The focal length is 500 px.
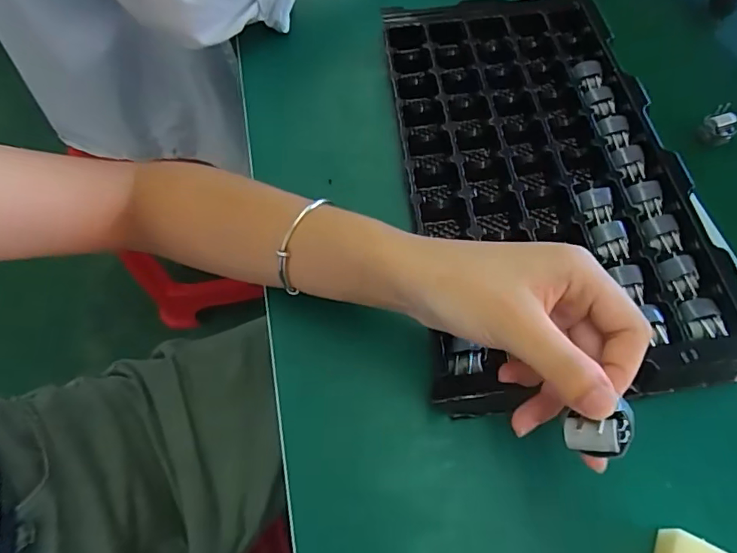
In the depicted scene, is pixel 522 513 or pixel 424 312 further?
pixel 522 513

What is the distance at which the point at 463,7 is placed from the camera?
1.439ft

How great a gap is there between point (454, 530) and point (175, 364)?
31.8 cm

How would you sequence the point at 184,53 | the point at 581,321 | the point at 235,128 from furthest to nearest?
the point at 235,128 > the point at 184,53 > the point at 581,321

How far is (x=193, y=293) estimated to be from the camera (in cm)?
104.9

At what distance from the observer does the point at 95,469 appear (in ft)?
1.36

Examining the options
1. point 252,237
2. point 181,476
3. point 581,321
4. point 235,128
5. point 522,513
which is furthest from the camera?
point 235,128

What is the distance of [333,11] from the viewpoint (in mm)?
504

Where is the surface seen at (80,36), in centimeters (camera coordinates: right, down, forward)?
(-32.7, -27.6, 57.6)

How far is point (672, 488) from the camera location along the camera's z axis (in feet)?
0.95

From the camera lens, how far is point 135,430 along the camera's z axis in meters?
0.46

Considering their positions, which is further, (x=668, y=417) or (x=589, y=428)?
(x=668, y=417)

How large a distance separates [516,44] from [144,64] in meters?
0.44

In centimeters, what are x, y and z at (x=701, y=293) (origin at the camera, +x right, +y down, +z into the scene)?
(21.7, 1.1, 30.9)

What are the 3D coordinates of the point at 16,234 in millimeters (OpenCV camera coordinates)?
(-203, -26, 308)

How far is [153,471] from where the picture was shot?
0.45 m

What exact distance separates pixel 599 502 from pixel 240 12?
458mm

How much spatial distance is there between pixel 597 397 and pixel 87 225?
0.31 meters

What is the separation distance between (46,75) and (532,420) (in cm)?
70.0

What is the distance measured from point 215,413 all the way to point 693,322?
0.39 metres

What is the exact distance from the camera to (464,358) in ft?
1.01

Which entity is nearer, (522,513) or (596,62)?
(522,513)

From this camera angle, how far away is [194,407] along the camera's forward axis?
0.48m
